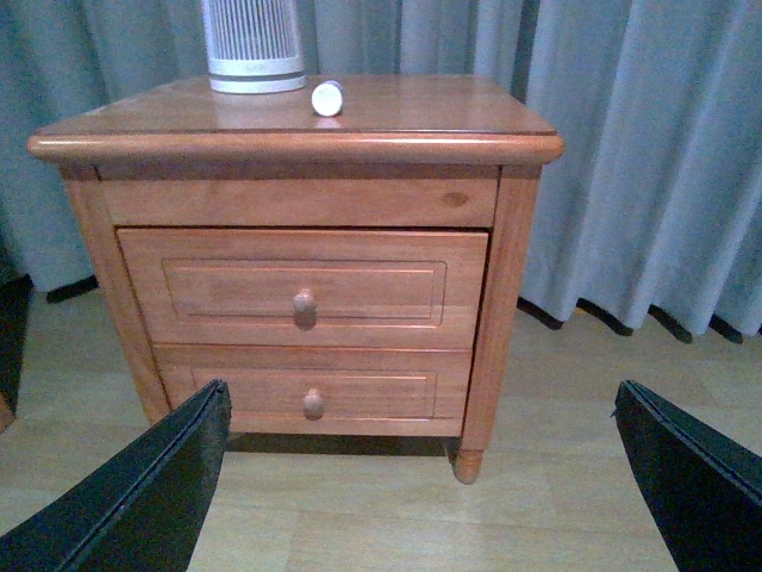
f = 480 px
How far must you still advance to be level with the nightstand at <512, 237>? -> 35.6 cm
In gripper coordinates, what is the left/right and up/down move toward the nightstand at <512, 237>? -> 12.0 cm right, then 11.8 cm down
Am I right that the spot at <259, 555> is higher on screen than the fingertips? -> no
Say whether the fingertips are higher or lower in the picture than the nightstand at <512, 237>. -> lower
